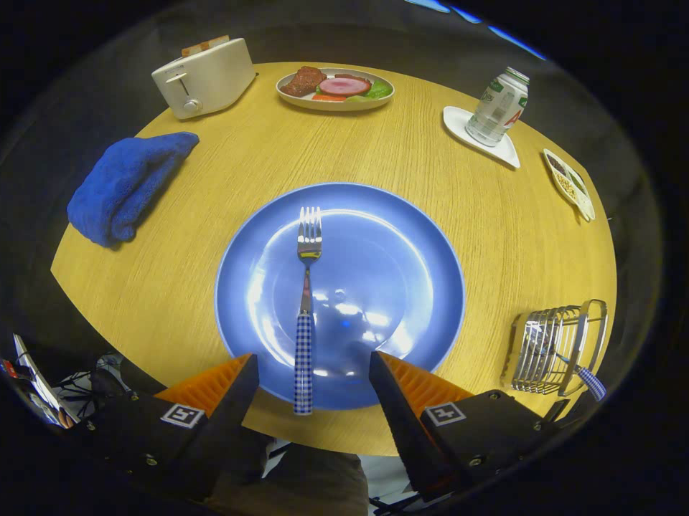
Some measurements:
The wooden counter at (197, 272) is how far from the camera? Around 0.193 meters.
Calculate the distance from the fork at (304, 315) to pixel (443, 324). Around 0.114 meters.
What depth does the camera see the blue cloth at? Around 0.165 meters.
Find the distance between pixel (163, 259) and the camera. Around 0.196 meters.
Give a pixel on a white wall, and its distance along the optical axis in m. Not found.
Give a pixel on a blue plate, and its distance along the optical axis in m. (412, 236), 0.210 meters
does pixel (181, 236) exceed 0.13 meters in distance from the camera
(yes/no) Yes.
